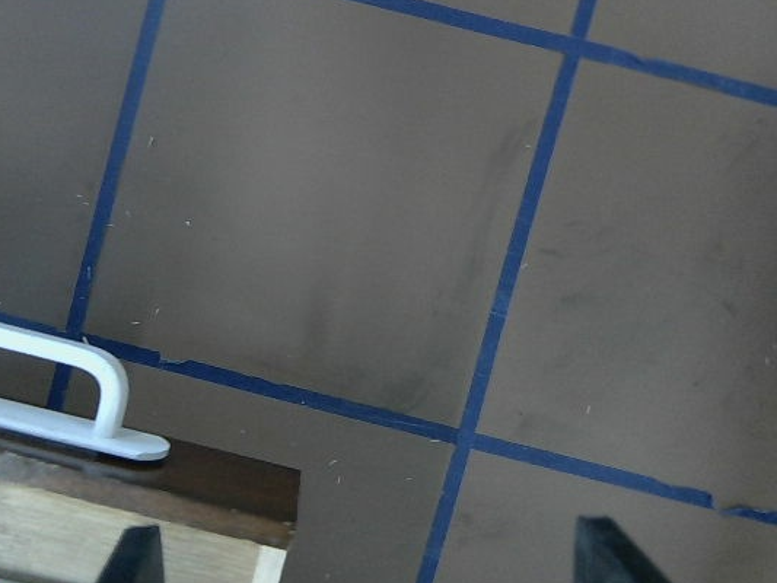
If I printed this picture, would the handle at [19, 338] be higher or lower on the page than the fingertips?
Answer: higher
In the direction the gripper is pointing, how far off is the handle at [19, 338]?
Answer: 9.5 cm
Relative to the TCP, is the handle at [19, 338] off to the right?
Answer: no
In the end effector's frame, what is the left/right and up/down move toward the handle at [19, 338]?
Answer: left by 12.3 cm and up by 2.9 cm
